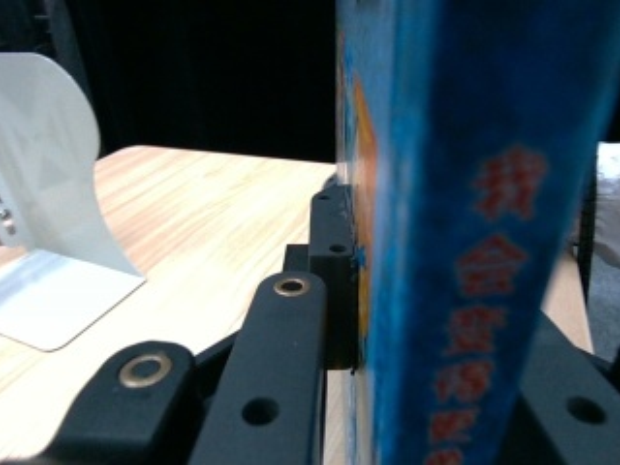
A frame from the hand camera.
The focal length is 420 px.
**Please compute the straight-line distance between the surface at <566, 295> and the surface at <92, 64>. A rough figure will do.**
57 inches

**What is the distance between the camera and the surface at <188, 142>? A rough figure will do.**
55 inches

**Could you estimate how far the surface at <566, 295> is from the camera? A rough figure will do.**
12 inches

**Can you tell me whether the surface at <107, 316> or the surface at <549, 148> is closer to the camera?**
the surface at <549, 148>

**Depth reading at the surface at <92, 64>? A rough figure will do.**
52 inches

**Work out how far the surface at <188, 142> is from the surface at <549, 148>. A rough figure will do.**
58 inches

